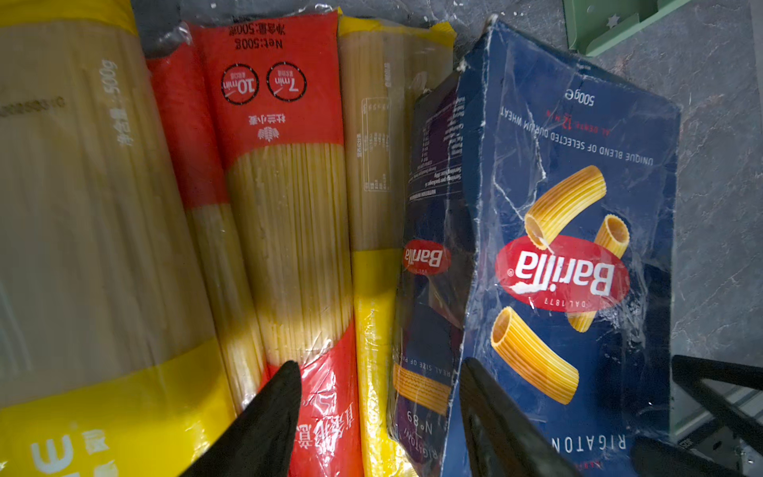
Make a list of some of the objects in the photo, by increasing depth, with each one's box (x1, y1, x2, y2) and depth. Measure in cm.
- blue pasta box: [388, 20, 680, 477]; 12.5 cm
- red spaghetti package: [147, 43, 266, 412]; 13.0 cm
- red spaghetti package: [194, 13, 363, 477]; 14.5 cm
- yellow spaghetti package: [339, 16, 455, 477]; 16.6 cm

